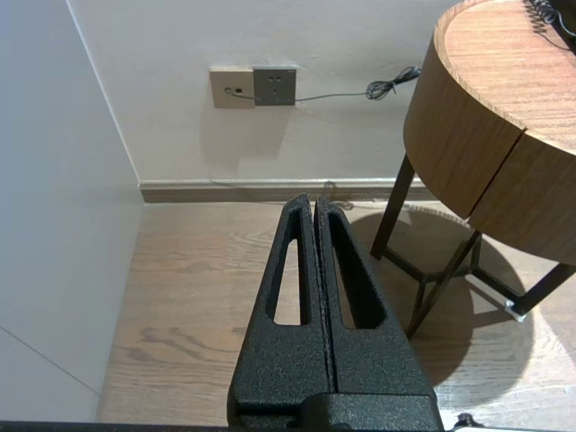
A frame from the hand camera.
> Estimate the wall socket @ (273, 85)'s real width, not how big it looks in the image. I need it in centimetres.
About 8.7 cm, judging by the image.
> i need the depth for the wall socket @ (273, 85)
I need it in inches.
I'd estimate 31.9 in.
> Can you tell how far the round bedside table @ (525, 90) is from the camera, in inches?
Approximately 17.7 in.
